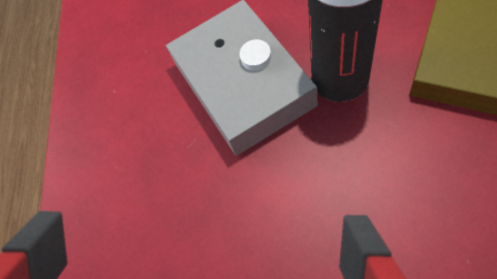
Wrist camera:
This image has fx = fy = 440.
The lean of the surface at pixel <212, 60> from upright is 90°.
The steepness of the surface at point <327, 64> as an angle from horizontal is 90°.
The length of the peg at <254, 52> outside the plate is 0.9 cm.
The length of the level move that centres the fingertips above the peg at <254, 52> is 21.4 cm.
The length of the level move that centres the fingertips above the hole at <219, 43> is 23.9 cm.
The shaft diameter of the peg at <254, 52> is 2.8 cm.
